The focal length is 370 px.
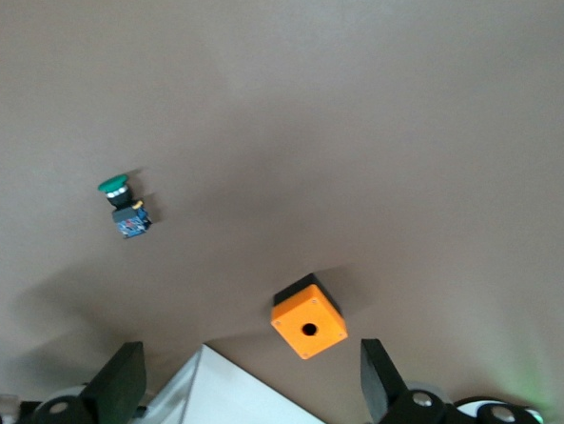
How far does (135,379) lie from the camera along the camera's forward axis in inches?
5.43

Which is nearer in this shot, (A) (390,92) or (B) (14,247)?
(A) (390,92)

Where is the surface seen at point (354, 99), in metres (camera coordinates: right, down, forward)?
(0.087, -0.135, 0.442)

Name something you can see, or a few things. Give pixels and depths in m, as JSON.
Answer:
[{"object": "green-capped button", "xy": [123, 204], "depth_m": 0.474}]

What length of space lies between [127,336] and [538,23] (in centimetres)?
68.8

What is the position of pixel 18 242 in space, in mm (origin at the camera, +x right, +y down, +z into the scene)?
(-376, 43, 515)

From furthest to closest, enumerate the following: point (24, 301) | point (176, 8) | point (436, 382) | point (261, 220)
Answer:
point (436, 382)
point (24, 301)
point (261, 220)
point (176, 8)

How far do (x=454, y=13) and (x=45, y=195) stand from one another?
55.5 centimetres

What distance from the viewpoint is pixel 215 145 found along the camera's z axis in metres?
0.46

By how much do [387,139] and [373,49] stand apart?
107 mm

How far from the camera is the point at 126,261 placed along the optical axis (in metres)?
0.53

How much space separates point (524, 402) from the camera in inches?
24.39

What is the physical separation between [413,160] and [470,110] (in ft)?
0.29

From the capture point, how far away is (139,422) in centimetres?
58.8

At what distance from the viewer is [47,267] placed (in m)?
0.53

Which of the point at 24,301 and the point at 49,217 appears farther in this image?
the point at 24,301

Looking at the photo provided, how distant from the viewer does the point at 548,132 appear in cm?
45.5

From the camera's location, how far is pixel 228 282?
53.8 centimetres
